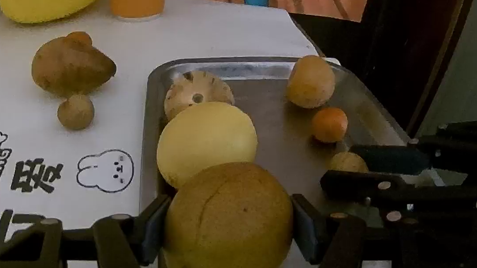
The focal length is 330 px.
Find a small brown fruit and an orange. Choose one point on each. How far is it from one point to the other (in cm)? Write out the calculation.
Small brown fruit: at (76, 112), depth ≈ 22.2 cm
Orange: at (329, 124), depth ≈ 24.0 cm
Difference in the image plane ≈ 18.9 cm
Depth difference = 24.0 - 22.2 = 1.8 cm
Straight-line distance = √(difference in the image plane² + depth difference²) = √(18.9² + 1.8²) = 19.0 cm
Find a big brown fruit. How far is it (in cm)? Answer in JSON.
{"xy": [70, 66], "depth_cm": 24.1}
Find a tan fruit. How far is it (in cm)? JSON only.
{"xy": [311, 81], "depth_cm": 26.5}
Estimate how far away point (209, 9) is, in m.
0.495
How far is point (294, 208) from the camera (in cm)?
13.8
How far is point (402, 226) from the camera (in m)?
0.095
